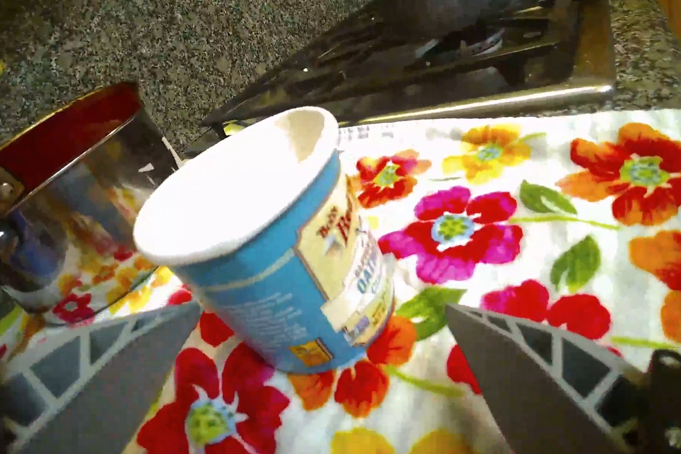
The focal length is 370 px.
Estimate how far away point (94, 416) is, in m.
0.066
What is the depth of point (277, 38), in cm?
73.7
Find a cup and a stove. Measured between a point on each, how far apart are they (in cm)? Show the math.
Cup: pixel (258, 222), depth ≈ 9.9 cm
Stove: pixel (511, 62), depth ≈ 25.9 cm
Offset across the image ≈ 19.4 cm
Depth offset = 25.9 - 9.9 = 16.0 cm
Total distance = sqrt(offset across the image^2 + depth offset^2) = sqrt(19.4^2 + 16.0^2) = 25.1 cm
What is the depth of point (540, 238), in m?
0.151
